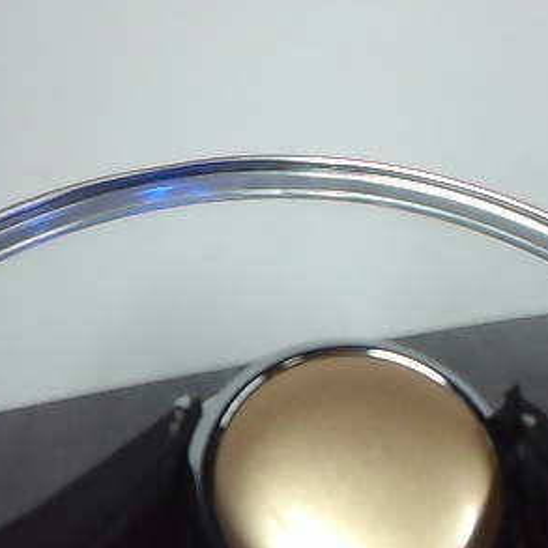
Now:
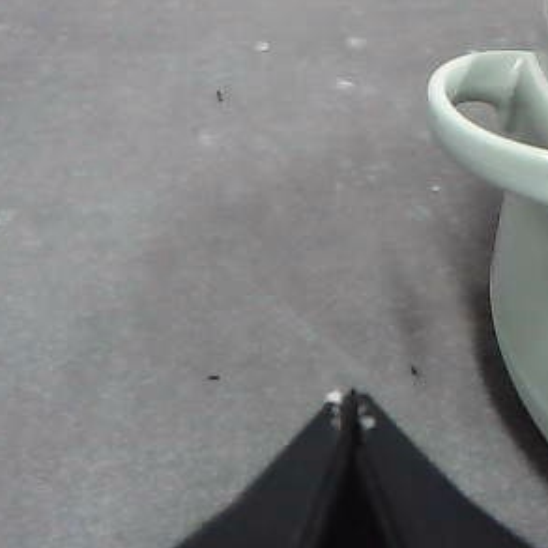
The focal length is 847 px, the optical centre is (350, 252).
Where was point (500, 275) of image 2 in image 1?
out of view
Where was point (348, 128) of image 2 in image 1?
out of view
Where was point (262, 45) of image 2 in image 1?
hidden
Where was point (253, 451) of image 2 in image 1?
out of view
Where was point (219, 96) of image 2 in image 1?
out of view
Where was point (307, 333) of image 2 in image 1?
out of view
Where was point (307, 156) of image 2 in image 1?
out of view
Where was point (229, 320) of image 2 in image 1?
out of view
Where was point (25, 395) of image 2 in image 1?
out of view
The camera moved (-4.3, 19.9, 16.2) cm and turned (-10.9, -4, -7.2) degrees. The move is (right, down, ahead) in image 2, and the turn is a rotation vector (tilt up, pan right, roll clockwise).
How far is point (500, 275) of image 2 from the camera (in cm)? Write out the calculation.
In image 1: out of view, so can't triangulate
Estimated depth ≈ 28.2 cm
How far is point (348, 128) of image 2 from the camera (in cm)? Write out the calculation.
In image 1: out of view, so can't triangulate
Estimated depth ≈ 47.4 cm
